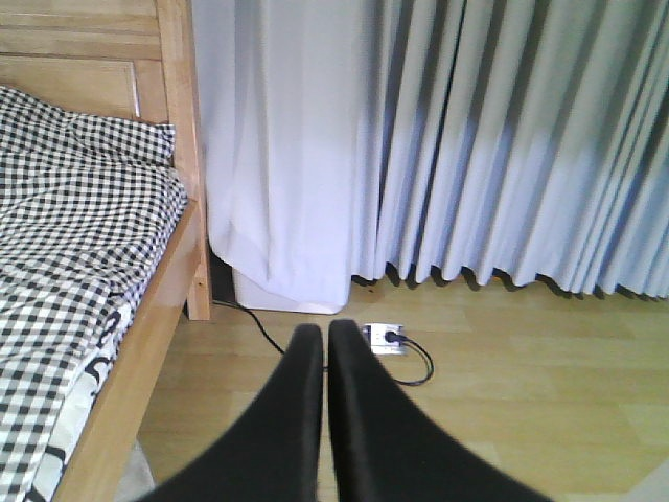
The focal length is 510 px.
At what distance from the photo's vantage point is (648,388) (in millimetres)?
1399

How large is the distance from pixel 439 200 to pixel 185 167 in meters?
0.737

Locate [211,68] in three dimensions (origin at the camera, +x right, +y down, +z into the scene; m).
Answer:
(-0.280, -0.400, 1.287)

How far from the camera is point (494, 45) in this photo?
4.479 ft

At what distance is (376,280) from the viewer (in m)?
1.753

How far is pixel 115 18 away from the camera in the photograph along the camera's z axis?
43.76 inches

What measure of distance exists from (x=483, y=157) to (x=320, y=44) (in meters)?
0.581

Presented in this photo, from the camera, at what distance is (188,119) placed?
1.220 metres

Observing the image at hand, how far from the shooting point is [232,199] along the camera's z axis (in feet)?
4.542

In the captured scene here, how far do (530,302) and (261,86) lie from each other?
1.104 meters

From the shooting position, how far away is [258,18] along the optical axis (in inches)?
47.04

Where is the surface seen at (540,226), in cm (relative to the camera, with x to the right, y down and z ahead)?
(66.6, -1.1, 160.7)

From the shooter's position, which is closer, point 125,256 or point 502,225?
point 125,256

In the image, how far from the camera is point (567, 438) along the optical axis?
4.076 feet

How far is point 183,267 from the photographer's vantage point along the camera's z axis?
1.190 meters

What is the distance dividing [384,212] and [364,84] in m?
0.406

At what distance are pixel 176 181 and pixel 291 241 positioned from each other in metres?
0.359

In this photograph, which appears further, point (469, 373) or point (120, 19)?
point (469, 373)

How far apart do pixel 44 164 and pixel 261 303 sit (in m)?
0.720

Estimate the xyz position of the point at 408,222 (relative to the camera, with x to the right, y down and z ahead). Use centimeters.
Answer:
(25.9, -2.4, 160.5)

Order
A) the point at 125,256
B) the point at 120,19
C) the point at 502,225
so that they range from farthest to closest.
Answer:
the point at 502,225, the point at 120,19, the point at 125,256

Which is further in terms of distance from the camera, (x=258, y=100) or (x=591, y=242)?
(x=591, y=242)

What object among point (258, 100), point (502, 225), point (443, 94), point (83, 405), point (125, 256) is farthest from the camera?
point (502, 225)
